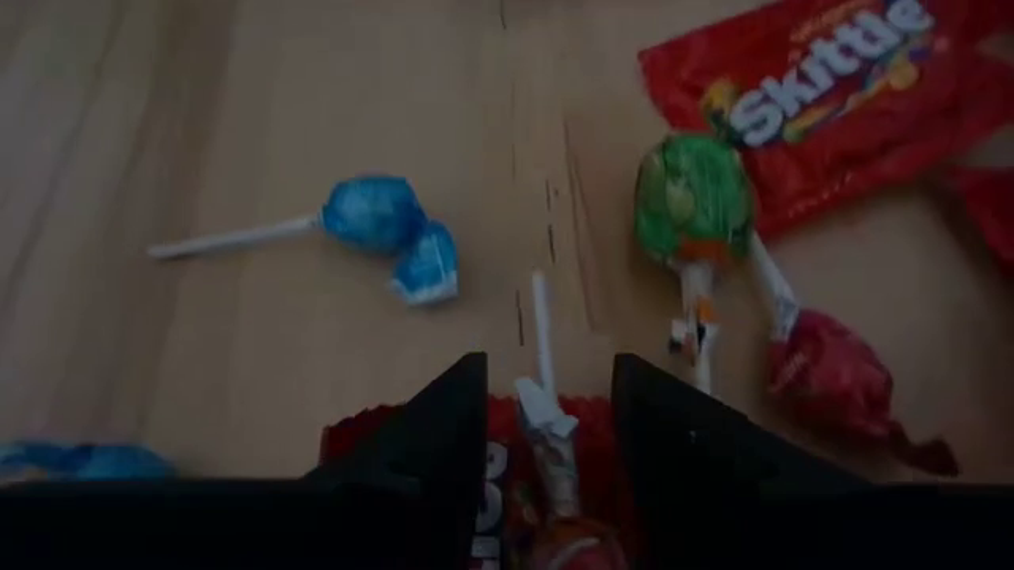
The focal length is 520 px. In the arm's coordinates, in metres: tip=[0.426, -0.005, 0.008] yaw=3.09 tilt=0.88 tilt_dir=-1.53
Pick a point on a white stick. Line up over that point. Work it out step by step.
White stick: at (544, 342)
Going straight down, the gripper lands at: (559, 390)
Error right in the picture ~ -0.004 m
Error up in the picture ~ 0.012 m
Picture right, in the arm's axes = (cos(yaw), sin(yaw)) = (cos(3.09), sin(3.09)) = (-0.999, 0.052)
Picture up, in the arm's axes = (-sin(yaw), cos(yaw)) = (-0.052, -0.999)
Move = error right * picture right + error up * picture up = -0.004 * (-0.999, 0.052) + 0.012 * (-0.052, -0.999) = (0.003, -0.012) m
Goal = tip + move = (0.426, -0.005) + (0.003, -0.012) = (0.429, -0.017) m
Distance to move = sqrt(0.003**2 + (-0.012)**2) = 0.012 m
Lined up before moving (within 0.02 m)? 0.012 < 0.02, so yes
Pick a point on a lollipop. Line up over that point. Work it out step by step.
Lollipop: at (553, 531)
Going straight down, the gripper lands at: (559, 390)
Error right in the picture ~ -0.002 m
Error up in the picture ~ -0.030 m
Picture right, in the arm's axes = (cos(yaw), sin(yaw)) = (cos(3.09), sin(3.09)) = (-0.999, 0.052)
Picture up, in the arm's axes = (-sin(yaw), cos(yaw)) = (-0.052, -0.999)
Move = error right * picture right + error up * picture up = -0.002 * (-0.999, 0.052) + (-0.030) * (-0.052, -0.999) = (0.004, 0.030) m
Goal = tip + move = (0.426, -0.005) + (0.004, 0.030) = (0.430, 0.025) m
Distance to move = sqrt(0.004**2 + 0.030**2) = 0.030 m
Lined up before moving (within 0.02 m)? 0.030 >= 0.02, so no
